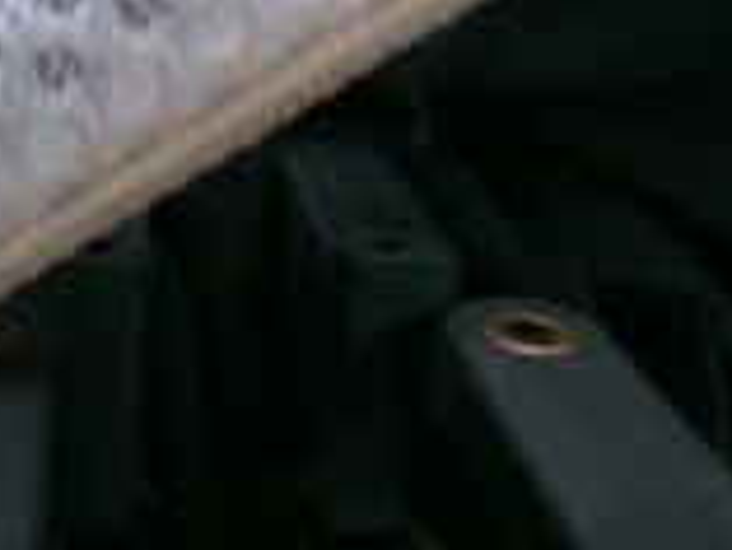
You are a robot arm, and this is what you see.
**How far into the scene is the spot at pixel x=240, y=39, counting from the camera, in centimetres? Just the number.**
7.5

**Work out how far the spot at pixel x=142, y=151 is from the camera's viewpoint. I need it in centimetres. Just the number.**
7.2

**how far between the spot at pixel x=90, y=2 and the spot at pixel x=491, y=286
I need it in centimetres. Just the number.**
4.1

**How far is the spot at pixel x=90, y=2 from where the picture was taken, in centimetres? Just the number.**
7.9

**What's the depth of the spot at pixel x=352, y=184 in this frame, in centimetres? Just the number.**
9.2

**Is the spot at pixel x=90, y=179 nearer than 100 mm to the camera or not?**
Yes.

